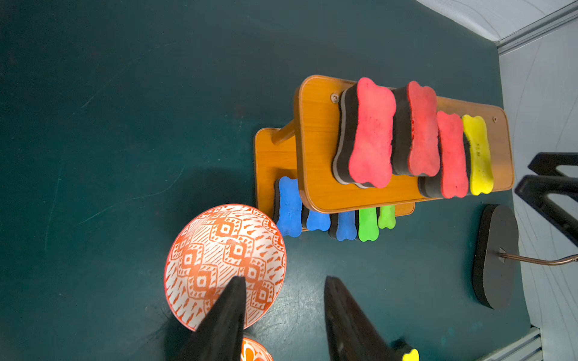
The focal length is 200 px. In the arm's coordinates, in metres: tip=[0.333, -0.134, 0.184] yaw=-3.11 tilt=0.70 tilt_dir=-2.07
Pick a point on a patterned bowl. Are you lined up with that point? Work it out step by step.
Patterned bowl: at (229, 243)
Where the gripper would land if lowered straight down: (234, 236)
Offset right in the image ~ -0.004 m
Offset up in the image ~ -0.009 m
Image right, in the arm's axes = (cos(yaw), sin(yaw)) = (cos(-3.11), sin(-3.11)) = (-1.000, -0.032)
Image up, in the arm's axes = (-sin(yaw), cos(yaw)) = (0.032, -1.000)
Move = offset right * image right + offset up * image up = -0.004 * (-1.000, -0.032) + (-0.009) * (0.032, -1.000) = (0.004, 0.009) m
New position = tip + move = (0.333, -0.134) + (0.004, 0.009) = (0.337, -0.125) m
Length of the move = sqrt(0.004**2 + 0.009**2) = 0.010 m
Lined up (within 0.02 m)? 0.010 < 0.02, so yes
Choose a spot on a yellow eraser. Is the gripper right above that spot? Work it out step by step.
Yellow eraser: at (474, 123)
Where the gripper would land if lowered straight down: (234, 236)
Offset right in the image ~ 0.191 m
Offset up in the image ~ 0.103 m
Image right, in the arm's axes = (cos(yaw), sin(yaw)) = (cos(-3.11), sin(-3.11)) = (-1.000, -0.032)
Image up, in the arm's axes = (-sin(yaw), cos(yaw)) = (0.032, -1.000)
Move = offset right * image right + offset up * image up = 0.191 * (-1.000, -0.032) + 0.103 * (0.032, -1.000) = (-0.188, -0.109) m
New position = tip + move = (0.333, -0.134) + (-0.188, -0.109) = (0.145, -0.243) m
Length of the move = sqrt((-0.188)**2 + (-0.109)**2) = 0.217 m
Lined up (within 0.02 m)? 0.217 >= 0.02, so no
